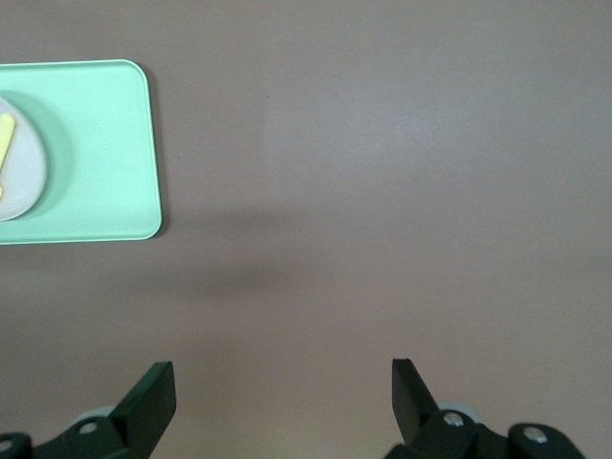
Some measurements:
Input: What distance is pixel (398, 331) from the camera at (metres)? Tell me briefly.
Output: Roughly 0.602 m from the viewpoint.
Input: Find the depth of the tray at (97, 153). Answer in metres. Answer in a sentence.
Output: It's roughly 0.561 m from the lens.
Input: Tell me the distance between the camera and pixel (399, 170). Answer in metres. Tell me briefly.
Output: Roughly 0.558 m.
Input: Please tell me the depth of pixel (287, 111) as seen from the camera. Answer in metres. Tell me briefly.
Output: Around 0.546 m.
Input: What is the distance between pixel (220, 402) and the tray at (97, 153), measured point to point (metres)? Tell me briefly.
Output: Straight line: 0.452 m.
